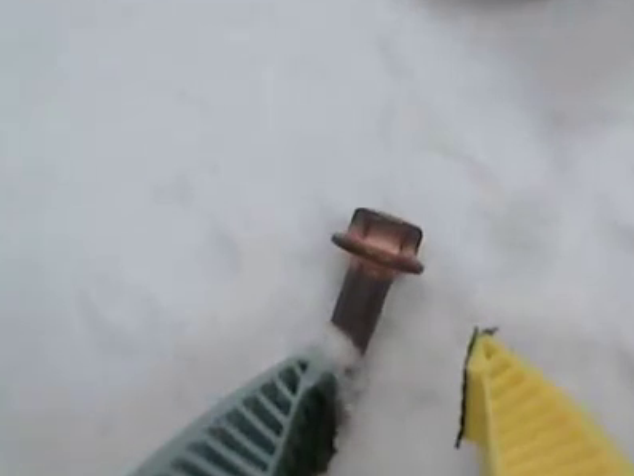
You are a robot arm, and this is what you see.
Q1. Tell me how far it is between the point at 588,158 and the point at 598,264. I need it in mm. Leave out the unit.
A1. 23

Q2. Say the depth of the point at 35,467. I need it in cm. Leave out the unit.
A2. 18.0

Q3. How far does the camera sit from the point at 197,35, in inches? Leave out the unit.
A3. 7.1

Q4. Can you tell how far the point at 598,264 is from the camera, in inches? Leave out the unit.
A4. 6.0

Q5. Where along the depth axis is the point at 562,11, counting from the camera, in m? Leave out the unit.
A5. 0.159

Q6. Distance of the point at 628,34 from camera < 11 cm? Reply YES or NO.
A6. NO.

